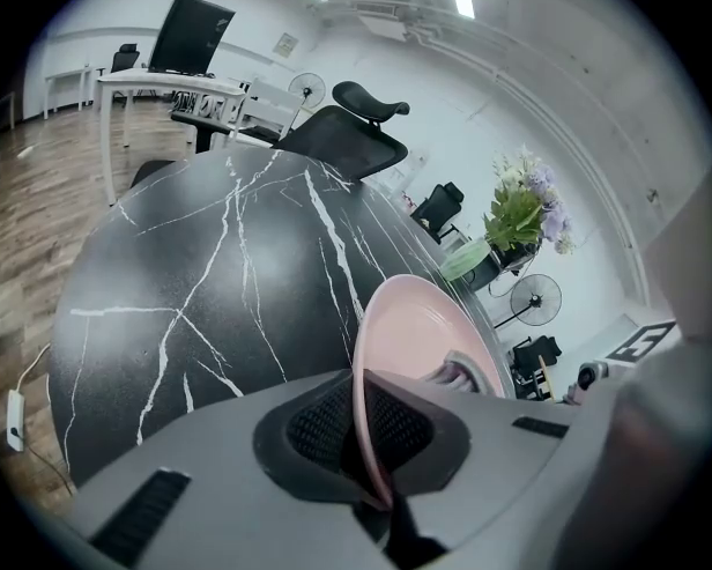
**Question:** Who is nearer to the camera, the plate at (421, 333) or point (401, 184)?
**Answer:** The plate at (421, 333)

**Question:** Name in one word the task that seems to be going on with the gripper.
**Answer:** Grasping

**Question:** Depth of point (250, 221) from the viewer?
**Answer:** 142 mm

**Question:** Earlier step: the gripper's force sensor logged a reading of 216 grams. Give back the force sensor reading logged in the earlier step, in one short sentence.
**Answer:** The force sensor reading was 216 grams.

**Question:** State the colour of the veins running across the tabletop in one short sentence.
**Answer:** The veins on the tabletop are white.

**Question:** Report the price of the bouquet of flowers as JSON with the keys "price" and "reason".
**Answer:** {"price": null, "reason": "The photo can't show what the flowers cost, so I can't tell."}

